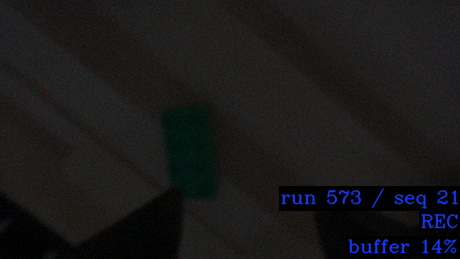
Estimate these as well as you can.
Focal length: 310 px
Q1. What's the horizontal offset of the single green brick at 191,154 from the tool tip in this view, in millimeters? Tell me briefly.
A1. 32 millimeters to the left or so.

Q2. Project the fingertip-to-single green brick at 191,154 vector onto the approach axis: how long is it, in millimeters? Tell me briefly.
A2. The single green brick at 191,154 is 94 millimeters ahead.

